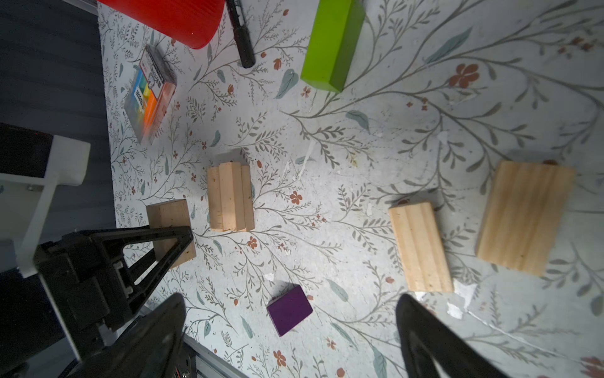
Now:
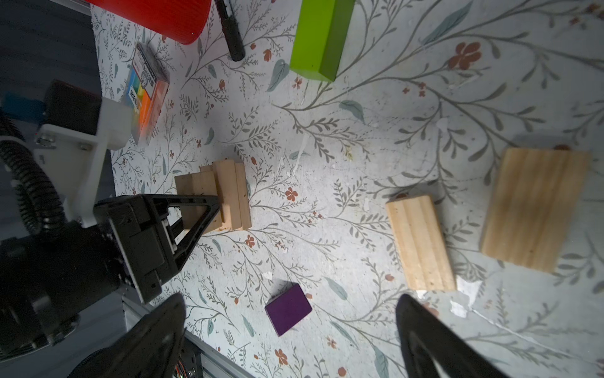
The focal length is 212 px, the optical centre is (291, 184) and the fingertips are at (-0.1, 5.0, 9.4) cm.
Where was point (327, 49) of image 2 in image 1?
[337, 62]
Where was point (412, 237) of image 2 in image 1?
[413, 241]
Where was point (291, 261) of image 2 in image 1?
[293, 263]
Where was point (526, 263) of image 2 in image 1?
[518, 267]
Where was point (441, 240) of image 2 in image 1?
[440, 245]
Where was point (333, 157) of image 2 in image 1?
[339, 164]
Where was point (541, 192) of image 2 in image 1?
[532, 202]
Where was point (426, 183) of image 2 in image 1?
[426, 191]
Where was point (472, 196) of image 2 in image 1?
[468, 204]
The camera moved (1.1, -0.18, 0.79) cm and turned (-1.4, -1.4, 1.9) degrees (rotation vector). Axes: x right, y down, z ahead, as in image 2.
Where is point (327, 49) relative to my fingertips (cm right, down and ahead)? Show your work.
Same point in image 1: (337, 62)
Lens distortion: small
Without the rotation = (337, 62) rotated by (1.4, 1.4, -1.9) degrees = (339, 53)
Disparity in x = 339 − 327 = 12 px
Pixels from centre = 339 − 291 = 48 px
Depth = (focal length × move right − pixels from centre × move ahead) / disparity = (212 × 1.1 − 48 × 0.79) / 12 = (233.2 − 37.92) / 12 = 195.28 / 12 = 16.3 cm
Right of the camera ≈ 2.8 cm
Down from the camera ≈ -9.8 cm
From the fingertips = (right, down, depth) − fingertips = (2.8, -9.8, 16.3) − (-0.1, 5.0, 9.4) = (2.9, -14.8, 6.9) cm
Between the fingers? no
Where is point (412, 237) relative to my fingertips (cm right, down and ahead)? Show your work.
Same point in image 1: (413, 241)
Lens distortion: small
Without the rotation = (413, 241) rotated by (1.4, 1.4, -1.9) degrees = (421, 232)
Disparity in x = 421 − 412 = 9 px, too small to triangulate
Depth by eye ≈ 14.6 cm
Right of the camera ≈ 8.4 cm
Down from the camera ≈ 3.4 cm
From the fingertips = (right, down, depth) − fingertips = (8.4, 3.4, 14.6) − (-0.1, 5.0, 9.4) = (8.5, -1.6, 5.2) cm
Between the fingers? no
